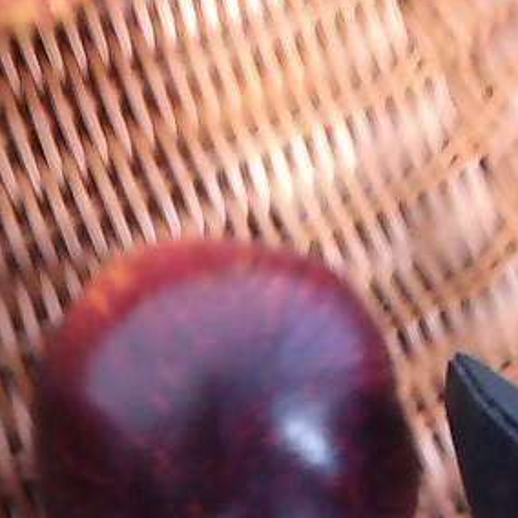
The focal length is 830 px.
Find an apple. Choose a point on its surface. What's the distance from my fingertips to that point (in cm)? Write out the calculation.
Where the fingertips would meet: at (222, 382), depth ≈ 12.3 cm
Apple: at (228, 460), depth ≈ 11.1 cm
Ahead = object depth - fingertip depth = 11.1 - 12.3 = -1.2 cm
Right of the fingertips ≈ 0.1 cm
Down from the fingertips ≈ 0.8 cm
Distance = √(ahead² + right² + down²) = √((-1.2)² + 0.1² + 0.8²) = 1.4 cm
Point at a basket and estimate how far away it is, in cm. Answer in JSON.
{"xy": [455, 50], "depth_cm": 18.4}
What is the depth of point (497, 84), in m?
0.176
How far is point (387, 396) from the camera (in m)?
0.123
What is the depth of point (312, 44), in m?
0.190
